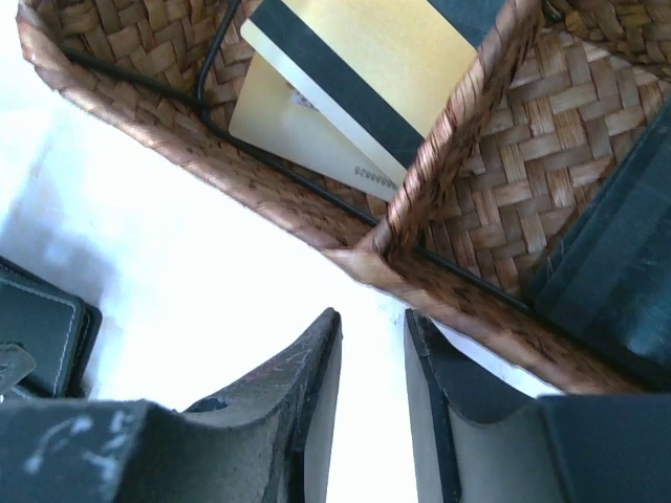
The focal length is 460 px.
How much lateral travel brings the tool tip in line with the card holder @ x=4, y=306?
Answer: 6 inches left
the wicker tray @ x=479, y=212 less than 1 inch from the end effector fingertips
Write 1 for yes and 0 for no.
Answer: 0
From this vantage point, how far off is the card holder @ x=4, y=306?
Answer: 8 inches
